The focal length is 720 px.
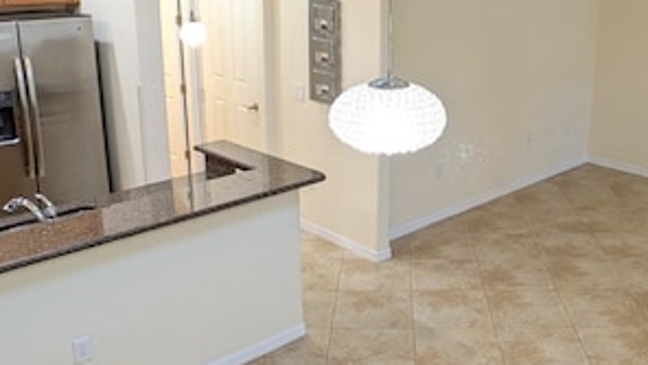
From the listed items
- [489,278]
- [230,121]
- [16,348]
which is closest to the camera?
[16,348]

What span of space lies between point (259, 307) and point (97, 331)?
87 centimetres

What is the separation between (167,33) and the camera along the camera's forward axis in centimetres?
642

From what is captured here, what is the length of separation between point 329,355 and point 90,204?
4.87 feet

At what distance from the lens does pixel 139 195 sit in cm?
384

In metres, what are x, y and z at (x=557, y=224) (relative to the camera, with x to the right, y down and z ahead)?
(1.91, 0.34, 5.72)

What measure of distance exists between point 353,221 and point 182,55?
6.91 ft

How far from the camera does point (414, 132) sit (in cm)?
269

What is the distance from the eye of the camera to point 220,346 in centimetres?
397

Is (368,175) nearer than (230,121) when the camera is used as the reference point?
Yes

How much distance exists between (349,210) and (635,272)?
2.10 m

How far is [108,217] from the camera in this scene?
3.51m

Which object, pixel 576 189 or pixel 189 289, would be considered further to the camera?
pixel 576 189

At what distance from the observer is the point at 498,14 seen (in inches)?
223

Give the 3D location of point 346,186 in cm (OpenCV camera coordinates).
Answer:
(18, 3, 526)

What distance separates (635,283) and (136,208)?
128 inches

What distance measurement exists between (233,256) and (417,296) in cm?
138

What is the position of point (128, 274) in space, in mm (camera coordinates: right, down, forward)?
(-878, 414, 3541)

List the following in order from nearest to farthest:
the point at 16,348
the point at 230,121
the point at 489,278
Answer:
the point at 16,348, the point at 489,278, the point at 230,121

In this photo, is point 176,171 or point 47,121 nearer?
point 47,121

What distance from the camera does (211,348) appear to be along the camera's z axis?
3934 mm

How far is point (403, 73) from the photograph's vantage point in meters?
5.16

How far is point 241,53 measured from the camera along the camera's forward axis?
19.1ft
